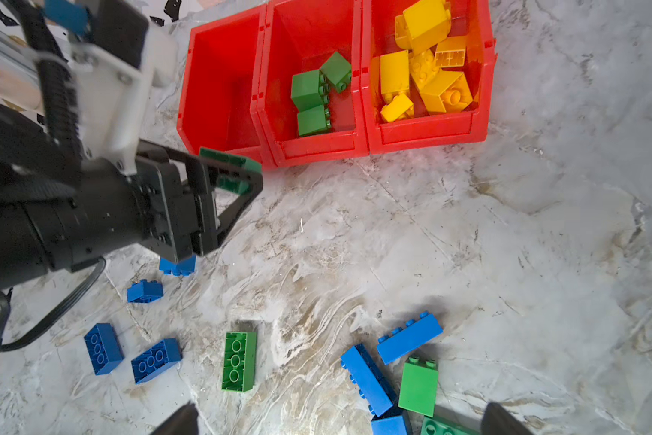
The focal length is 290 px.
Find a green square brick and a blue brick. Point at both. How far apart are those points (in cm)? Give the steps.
Green square brick: pixel (419, 381), depth ≈ 26.9 cm
Blue brick: pixel (408, 339), depth ≈ 27.9 cm
Gap across the image ≈ 3.6 cm
Depth gap = 27.9 - 26.9 = 1.0 cm
Distance = √(gap across the image² + depth gap²) = √(3.6² + 1.0²) = 3.7 cm
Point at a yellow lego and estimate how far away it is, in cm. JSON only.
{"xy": [451, 50], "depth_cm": 31.5}
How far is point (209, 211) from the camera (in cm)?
21.3
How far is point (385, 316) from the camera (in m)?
0.320
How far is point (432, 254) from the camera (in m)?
0.315
